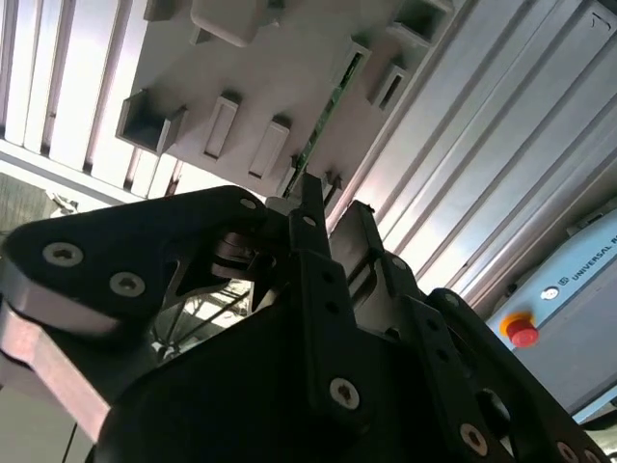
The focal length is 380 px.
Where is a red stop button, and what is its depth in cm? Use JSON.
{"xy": [522, 332], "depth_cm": 38.9}
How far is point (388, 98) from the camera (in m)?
0.30
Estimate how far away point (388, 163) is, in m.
0.36
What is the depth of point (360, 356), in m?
0.07
